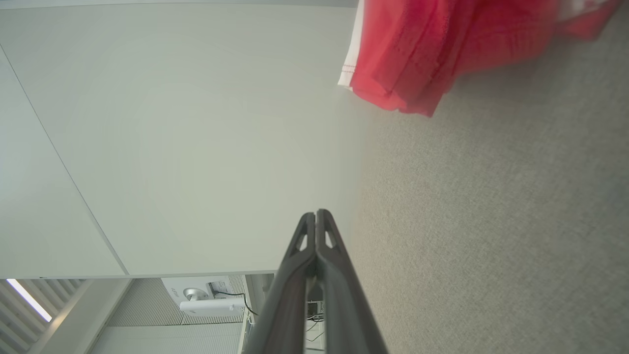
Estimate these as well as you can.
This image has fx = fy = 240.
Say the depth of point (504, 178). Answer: 136 mm
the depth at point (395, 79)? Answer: 97 mm
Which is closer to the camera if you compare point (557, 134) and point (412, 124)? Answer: point (557, 134)
